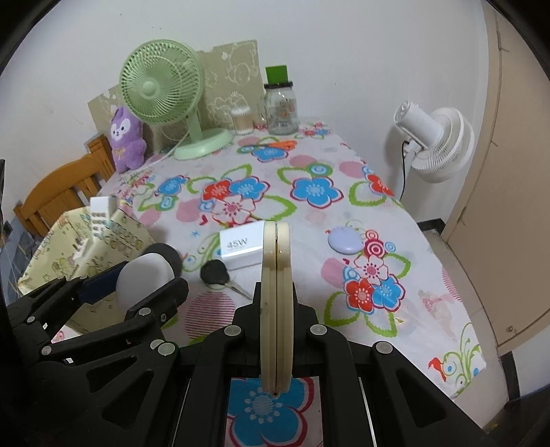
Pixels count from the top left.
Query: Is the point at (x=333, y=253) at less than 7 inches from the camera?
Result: No
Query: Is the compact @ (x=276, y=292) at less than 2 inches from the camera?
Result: No
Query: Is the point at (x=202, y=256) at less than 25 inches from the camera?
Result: Yes
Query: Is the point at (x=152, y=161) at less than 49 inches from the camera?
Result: Yes
